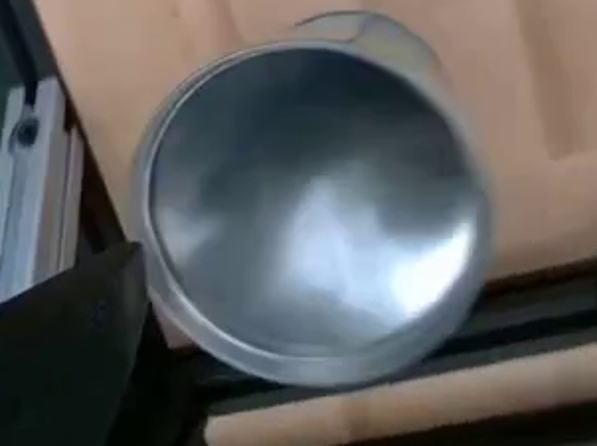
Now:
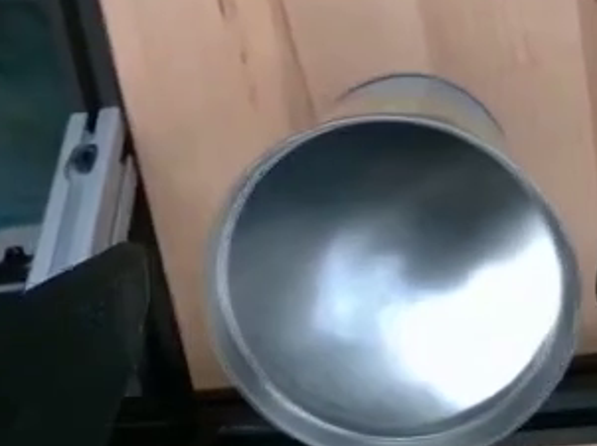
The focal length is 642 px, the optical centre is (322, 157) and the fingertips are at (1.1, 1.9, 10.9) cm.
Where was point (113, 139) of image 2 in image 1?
[54, 110]
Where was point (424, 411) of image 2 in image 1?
[362, 333]
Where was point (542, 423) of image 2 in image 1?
[501, 337]
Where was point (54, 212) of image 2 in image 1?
[1, 191]
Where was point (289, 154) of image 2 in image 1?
[204, 88]
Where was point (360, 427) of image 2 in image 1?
[308, 353]
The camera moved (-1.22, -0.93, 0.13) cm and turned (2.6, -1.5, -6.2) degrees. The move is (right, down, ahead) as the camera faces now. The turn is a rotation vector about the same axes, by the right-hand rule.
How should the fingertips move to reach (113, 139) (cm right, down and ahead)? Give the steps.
Match in image 1: (54, 110)
Lens distortion: small
With the camera's turn undone = (54, 110) rotated by (-2.6, 1.5, 6.2) degrees = (79, 112)
Disparity in x = 79 - 113 = -34 px
Pixels from centre = 79 - 322 = -243 px
Depth = (focal length * move right - pixels from centre * move ahead) / disparity = (642 * (-1.22) - (-243) * 0.13) / (-34) = (-783.24 - (-31.59)) / (-34) = -751.65 / (-34) = 22.1 cm
Right of the camera = (x - centre x) * depth / focal length = (113 - 322) * 22.1 / 642 = -7.2 cm
Down from the camera = (y - centre y) * depth / focal length = (139 - 157) * 22.1 / 642 = -0.6 cm
From the fingertips = (right, down, depth) - fingertips = (-7.2, -0.6, 22.1) - (1.1, 1.9, 10.9) = (-8.3, -2.5, 11.2) cm
Would closing now pinch that exact spot? no
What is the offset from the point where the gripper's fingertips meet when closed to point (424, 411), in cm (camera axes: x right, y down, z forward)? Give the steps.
Match in image 1: (362, 333)
Lens distortion: small
With the camera's turn undone = (362, 333) rotated by (-2.6, 1.5, 6.2) degrees = (358, 369)
Disparity in x = 358 - 424 = -66 px
Pixels from centre = 358 - 322 = 36 px
Depth = (focal length * move right - pixels from centre * move ahead) / disparity = (642 * (-1.22) - 36 * 0.13) / (-66) = (-783.24 - 4.68) / (-66) = -787.92 / (-66) = 11.9 cm
Right of the camera = (x - centre x) * depth / focal length = (424 - 322) * 11.9 / 642 = 1.9 cm
Down from the camera = (y - centre y) * depth / focal length = (411 - 157) * 11.9 / 642 = 4.7 cm
From the fingertips = (right, down, depth) - fingertips = (1.9, 4.7, 11.9) - (1.1, 1.9, 10.9) = (0.8, 2.8, 1.0) cm
Would closing now pinch that exact spot? no
